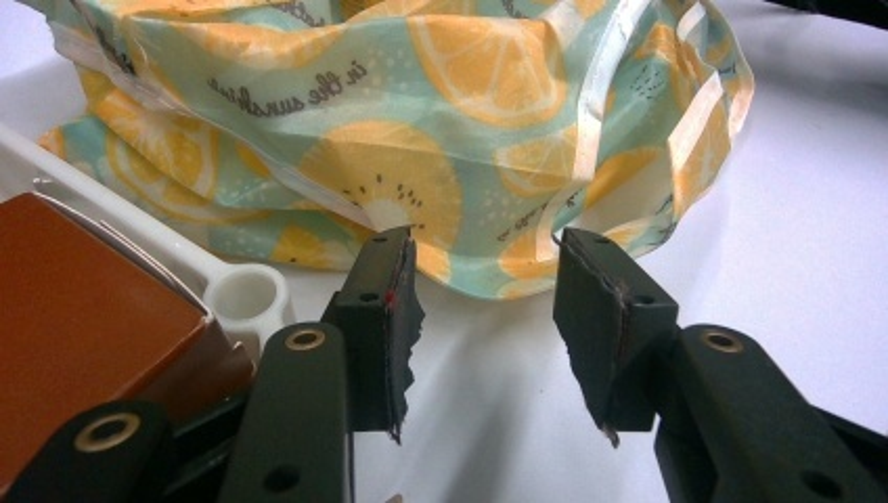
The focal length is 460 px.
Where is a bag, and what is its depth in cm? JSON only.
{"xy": [419, 126], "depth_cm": 9.4}
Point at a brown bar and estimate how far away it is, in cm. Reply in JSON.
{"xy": [84, 304], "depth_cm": 6.0}
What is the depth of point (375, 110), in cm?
9.1
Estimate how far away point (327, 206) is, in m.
0.10
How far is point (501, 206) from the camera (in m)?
0.10
